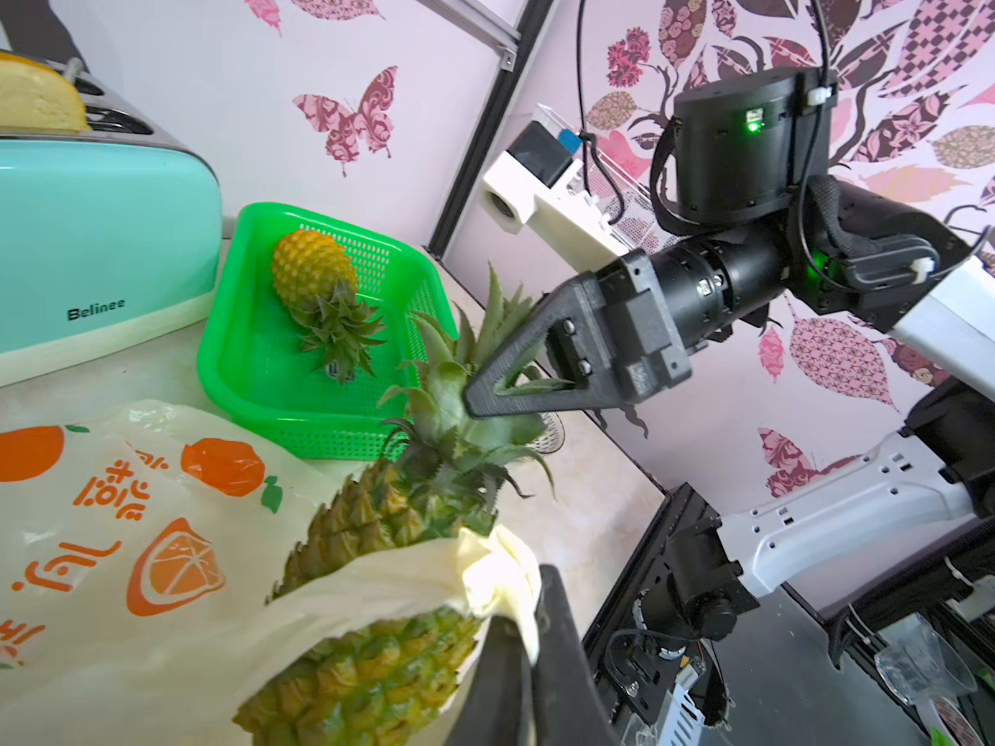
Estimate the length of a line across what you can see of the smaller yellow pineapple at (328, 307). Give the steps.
Real span ~ 19.9 cm
Endpoints: (292, 232), (357, 367)
Span in pixels = sqrt((357 - 292)**2 + (367 - 232)**2) = 150 px
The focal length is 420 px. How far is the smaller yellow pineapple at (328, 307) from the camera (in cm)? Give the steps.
Depth = focal length * real span / span in pixels = 420 * 19.9 / 150 = 55.7 cm
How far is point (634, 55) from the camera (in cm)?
70.9
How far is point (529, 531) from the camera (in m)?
0.522
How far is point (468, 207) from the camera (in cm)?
96.1
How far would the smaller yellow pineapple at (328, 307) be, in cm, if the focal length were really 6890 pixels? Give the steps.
Depth = focal length * real span / span in pixels = 6890 * 19.9 / 150 = 914.1 cm
